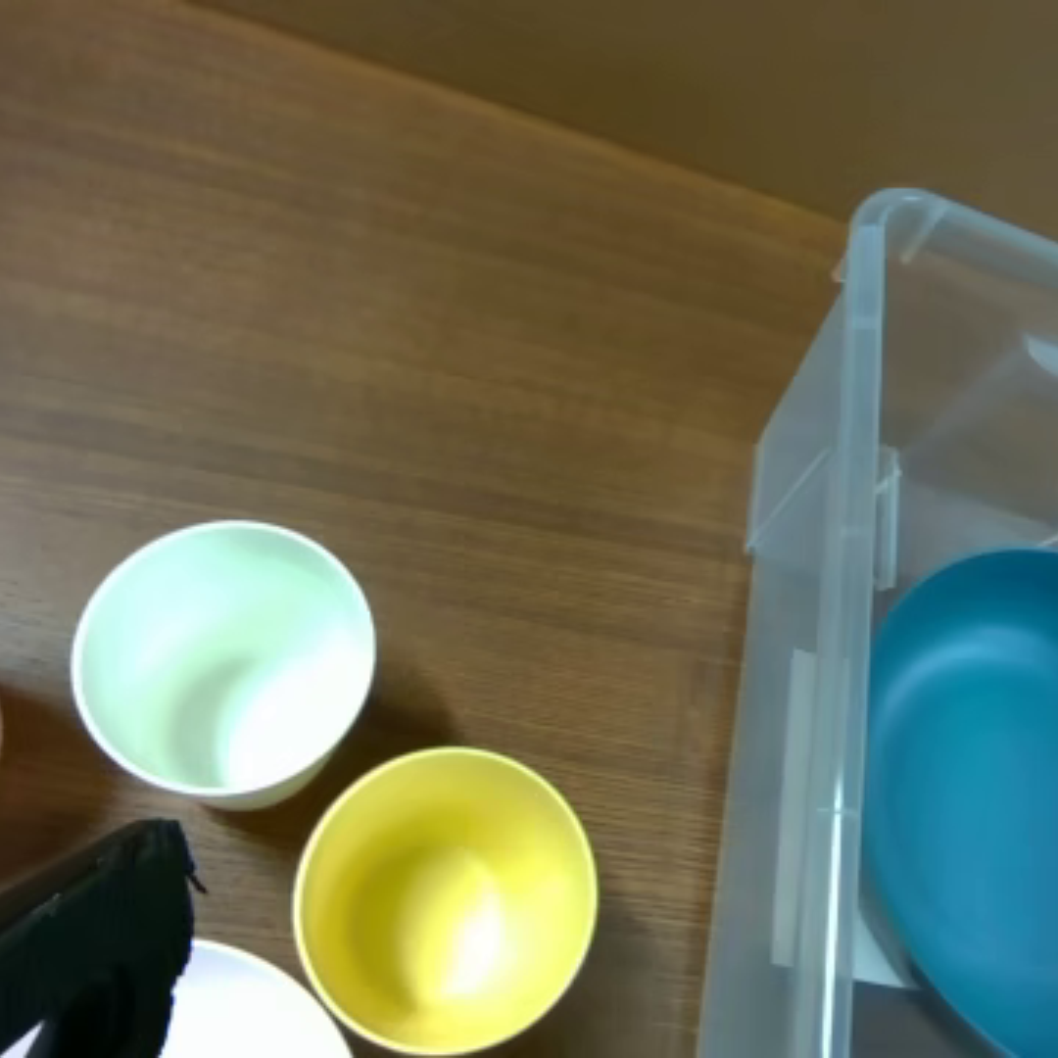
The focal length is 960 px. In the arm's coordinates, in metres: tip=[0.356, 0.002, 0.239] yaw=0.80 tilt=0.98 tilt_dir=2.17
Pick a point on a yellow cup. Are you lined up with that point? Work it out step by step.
Yellow cup: at (448, 891)
Where the gripper would land if it went straight down: (431, 989)
Gap right in the image: about 0.003 m
Gap up in the image: about 0.029 m
Image right, in the arm's axes = (cos(yaw), sin(yaw)) = (cos(0.80), sin(0.80)) = (0.697, 0.717)
Image up, in the arm's axes = (-sin(yaw), cos(yaw)) = (-0.717, 0.697)
Move = gap right * image right + gap up * image up = 0.003 * (0.697, 0.717) + 0.029 * (-0.717, 0.697) = (-0.019, 0.022) m
Goal = tip + move = (0.356, 0.002) + (-0.019, 0.022) = (0.337, 0.024) m
Distance to move = sqrt((-0.019)^2 + 0.022^2) = 0.029 m
Lined up (within 0.02 m)? 0.029 >= 0.02, so no
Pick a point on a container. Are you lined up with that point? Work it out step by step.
Container: at (1035, 407)
Where the gripper would land if it went straight down: (431, 989)
Gap right in the image: about 0.223 m
Gap up in the image: about 0.227 m
Image right, in the arm's axes = (cos(yaw), sin(yaw)) = (cos(0.80), sin(0.80)) = (0.697, 0.717)
Image up, in the arm's axes = (-sin(yaw), cos(yaw)) = (-0.717, 0.697)
Move = gap right * image right + gap up * image up = 0.223 * (0.697, 0.717) + 0.227 * (-0.717, 0.697) = (-0.007, 0.318) m
Goal = tip + move = (0.356, 0.002) + (-0.007, 0.318) = (0.349, 0.320) m
Distance to move = sqrt((-0.007)^2 + 0.318^2) = 0.318 m
Lined up (within 0.02 m)? 0.318 >= 0.02, so no
